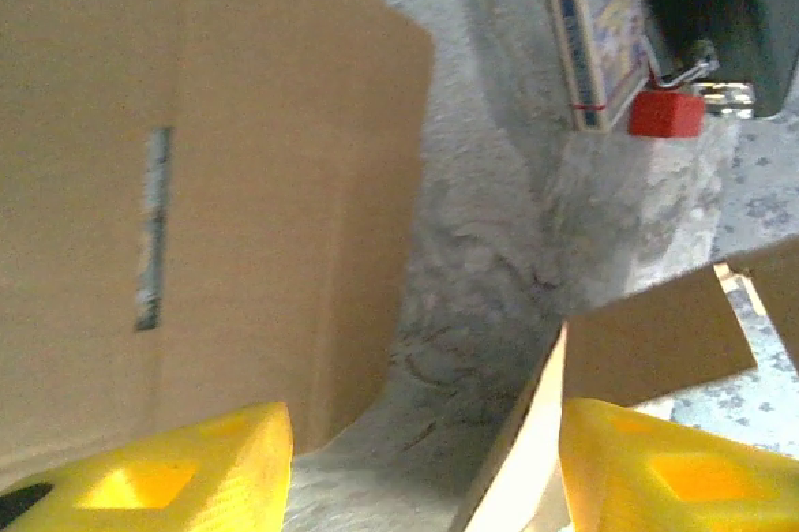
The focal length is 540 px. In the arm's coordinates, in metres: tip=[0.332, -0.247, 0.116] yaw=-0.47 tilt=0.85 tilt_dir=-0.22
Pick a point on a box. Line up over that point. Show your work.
Box: at (123, 26)
Where the gripper would land: (177, 291)
Gap right in the picture ≈ -0.006 m
Gap up in the picture ≈ 0.073 m
Picture right, in the arm's axes = (cos(yaw), sin(yaw)) = (cos(-0.47), sin(-0.47)) = (0.892, -0.453)
Picture up, in the arm's axes = (-sin(yaw), cos(yaw)) = (0.453, 0.892)
Move = gap right * picture right + gap up * picture up = -0.006 * (0.892, -0.453) + 0.073 * (0.453, 0.892) = (0.028, 0.068) m
Goal = tip + move = (0.332, -0.247) + (0.028, 0.068) = (0.360, -0.179) m
Distance to move = sqrt(0.028^2 + 0.068^2) = 0.074 m
Lined up already (within 0.02 m)? 0.074 >= 0.02, so no
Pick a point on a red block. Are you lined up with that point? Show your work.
Red block: at (668, 115)
Where the gripper would land: (177, 291)
Gap right in the picture ≈ 0.316 m
Gap up in the picture ≈ 0.040 m
Picture right, in the arm's axes = (cos(yaw), sin(yaw)) = (cos(-0.47), sin(-0.47)) = (0.892, -0.453)
Picture up, in the arm's axes = (-sin(yaw), cos(yaw)) = (0.453, 0.892)
Move = gap right * picture right + gap up * picture up = 0.316 * (0.892, -0.453) + 0.040 * (0.453, 0.892) = (0.300, -0.107) m
Goal = tip + move = (0.332, -0.247) + (0.300, -0.107) = (0.632, -0.354) m
Distance to move = sqrt(0.300^2 + (-0.107)^2) = 0.319 m
Lined up (within 0.02 m)? 0.319 >= 0.02, so no
